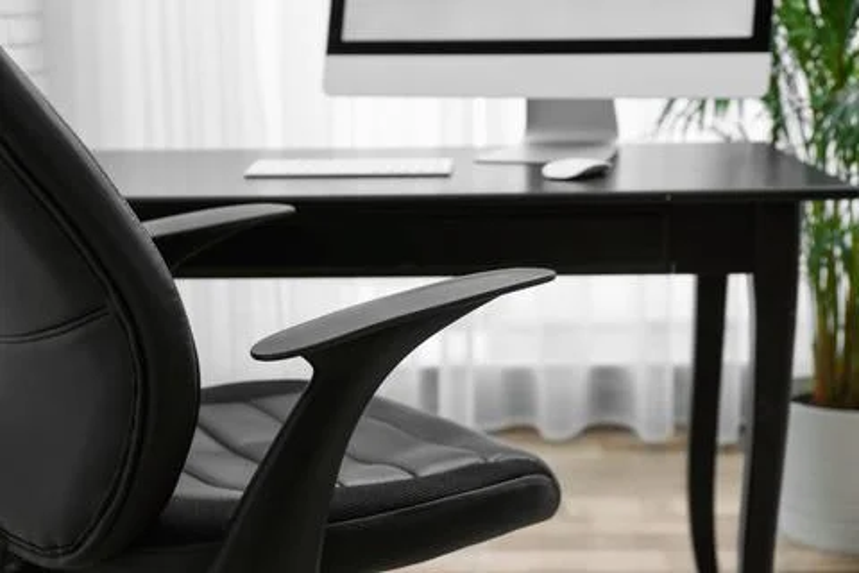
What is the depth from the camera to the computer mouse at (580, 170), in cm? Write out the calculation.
Edges: (540, 171), (610, 167)
Actual span across the view ≈ 8.9 cm
Apparent span = √((610 − 540)² + (171 − 167)²) = 70 px
Focal length ≈ 2110 px
Distance = focal length × actual span ÷ apparent span = 2110 × 8.9 ÷ 70 = 268.3 cm
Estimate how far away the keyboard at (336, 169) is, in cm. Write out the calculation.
Edges: (246, 169), (452, 167)
Actual span across the view ≈ 27.5 cm
Apparent span = √((452 − 246)² + (169 − 167)²) = 206 px
Distance = focal length × actual span ÷ apparent span = 2110 × 27.5 ÷ 206 = 281.7 cm
